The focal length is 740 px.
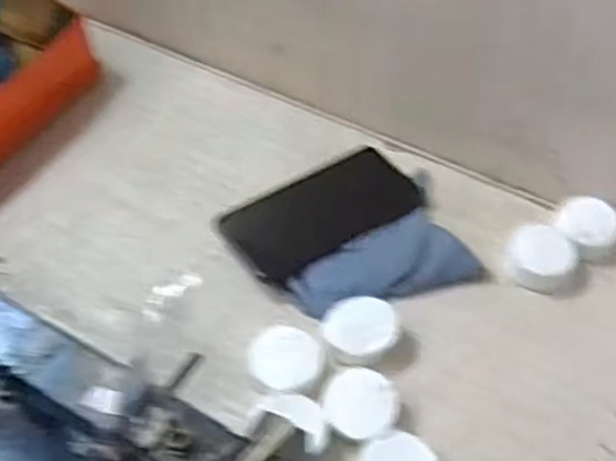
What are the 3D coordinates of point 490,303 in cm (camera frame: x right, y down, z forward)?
(13.7, 5.5, 55.7)

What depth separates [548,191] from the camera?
1.978ft

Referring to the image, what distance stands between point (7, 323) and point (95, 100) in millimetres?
363

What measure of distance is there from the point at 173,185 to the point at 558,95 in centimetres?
32.2

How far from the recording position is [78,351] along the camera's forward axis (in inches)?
13.98

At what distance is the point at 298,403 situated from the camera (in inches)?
19.18

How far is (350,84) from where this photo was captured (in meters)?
0.646

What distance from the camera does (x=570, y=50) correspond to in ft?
1.742

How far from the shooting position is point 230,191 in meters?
0.637

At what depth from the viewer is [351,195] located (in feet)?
2.004

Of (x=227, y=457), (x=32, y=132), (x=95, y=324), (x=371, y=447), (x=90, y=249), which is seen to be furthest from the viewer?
(x=32, y=132)

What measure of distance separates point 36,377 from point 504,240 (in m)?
0.371

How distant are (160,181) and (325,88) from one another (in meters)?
0.169

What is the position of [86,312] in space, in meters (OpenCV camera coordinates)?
(-0.163, 0.060, 0.548)

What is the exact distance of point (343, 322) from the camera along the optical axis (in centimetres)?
52.4

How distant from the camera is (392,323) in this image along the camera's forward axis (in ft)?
1.717

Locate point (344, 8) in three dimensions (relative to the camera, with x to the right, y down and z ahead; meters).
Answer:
(0.030, -0.182, 0.603)

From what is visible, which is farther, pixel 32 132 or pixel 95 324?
pixel 32 132

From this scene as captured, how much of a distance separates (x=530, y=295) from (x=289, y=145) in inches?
9.68

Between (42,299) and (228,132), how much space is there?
0.221m

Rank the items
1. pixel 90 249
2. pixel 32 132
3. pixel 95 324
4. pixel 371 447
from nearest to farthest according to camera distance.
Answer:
1. pixel 371 447
2. pixel 95 324
3. pixel 90 249
4. pixel 32 132

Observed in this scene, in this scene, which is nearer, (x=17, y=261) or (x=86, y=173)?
(x=17, y=261)

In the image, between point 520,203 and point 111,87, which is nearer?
point 520,203
